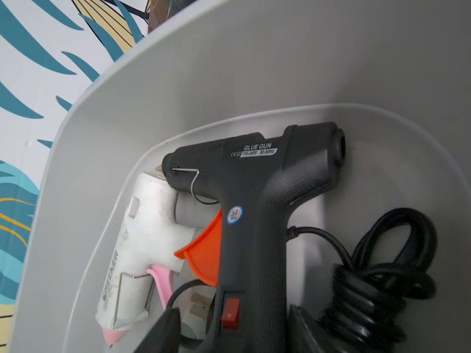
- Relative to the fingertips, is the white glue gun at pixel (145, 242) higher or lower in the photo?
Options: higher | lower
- higher
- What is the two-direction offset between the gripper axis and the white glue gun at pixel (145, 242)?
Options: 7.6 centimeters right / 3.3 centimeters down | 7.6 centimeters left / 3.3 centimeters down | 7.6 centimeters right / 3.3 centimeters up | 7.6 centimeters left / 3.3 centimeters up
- 7.6 centimeters left / 3.3 centimeters down
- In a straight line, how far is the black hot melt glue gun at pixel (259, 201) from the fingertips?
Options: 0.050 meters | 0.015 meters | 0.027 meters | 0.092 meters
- 0.050 meters
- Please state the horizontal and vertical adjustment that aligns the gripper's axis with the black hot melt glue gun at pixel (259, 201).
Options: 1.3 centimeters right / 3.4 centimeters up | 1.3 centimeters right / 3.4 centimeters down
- 1.3 centimeters right / 3.4 centimeters up
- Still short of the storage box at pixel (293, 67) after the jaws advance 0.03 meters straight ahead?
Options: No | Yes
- Yes
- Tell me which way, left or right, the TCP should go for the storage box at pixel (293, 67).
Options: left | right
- right
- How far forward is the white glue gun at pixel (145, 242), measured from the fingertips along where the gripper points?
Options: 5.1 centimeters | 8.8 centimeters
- 8.8 centimeters
